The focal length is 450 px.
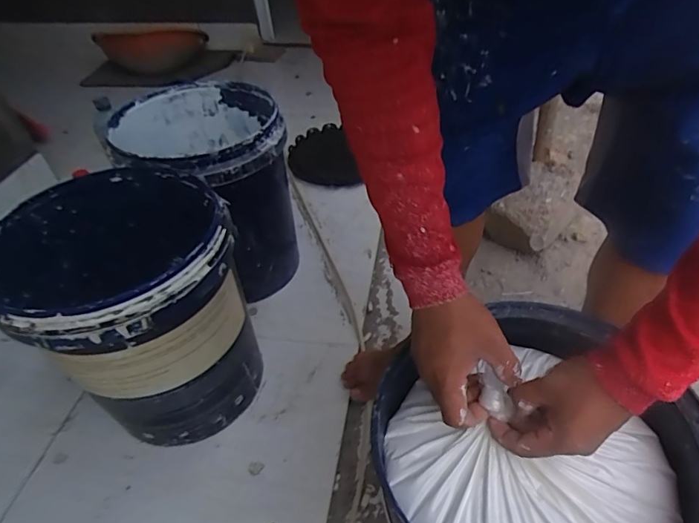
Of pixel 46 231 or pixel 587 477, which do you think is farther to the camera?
pixel 46 231

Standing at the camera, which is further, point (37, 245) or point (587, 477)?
point (37, 245)

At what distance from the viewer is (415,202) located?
0.375 meters

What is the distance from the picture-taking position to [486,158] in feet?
1.887

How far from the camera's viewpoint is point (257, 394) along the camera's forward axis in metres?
0.819

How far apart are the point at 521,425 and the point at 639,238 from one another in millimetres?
304

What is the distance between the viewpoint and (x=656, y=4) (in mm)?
401

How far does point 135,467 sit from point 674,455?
2.478ft

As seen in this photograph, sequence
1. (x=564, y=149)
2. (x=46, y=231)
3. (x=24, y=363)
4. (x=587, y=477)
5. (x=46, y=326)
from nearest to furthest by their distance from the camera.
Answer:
(x=587, y=477), (x=46, y=326), (x=46, y=231), (x=24, y=363), (x=564, y=149)

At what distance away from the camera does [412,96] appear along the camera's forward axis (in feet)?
1.193

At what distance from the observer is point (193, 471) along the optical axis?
2.371 feet

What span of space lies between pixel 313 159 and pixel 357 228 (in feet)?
1.176

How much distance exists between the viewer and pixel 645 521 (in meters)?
0.369

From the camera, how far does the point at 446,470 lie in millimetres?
406

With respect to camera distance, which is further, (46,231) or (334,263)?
(334,263)

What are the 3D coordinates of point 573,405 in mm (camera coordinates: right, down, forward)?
(178, 114, 339)

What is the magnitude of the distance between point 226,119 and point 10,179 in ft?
2.188

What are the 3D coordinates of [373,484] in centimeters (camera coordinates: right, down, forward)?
(4.0, 35.9, 70.4)

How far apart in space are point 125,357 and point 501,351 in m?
0.461

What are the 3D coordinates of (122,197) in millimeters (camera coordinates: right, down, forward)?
(-356, -99, 754)

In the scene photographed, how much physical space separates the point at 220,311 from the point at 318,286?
40.5 centimetres

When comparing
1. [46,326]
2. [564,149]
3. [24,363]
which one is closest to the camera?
[46,326]

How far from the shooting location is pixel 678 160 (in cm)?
45.4
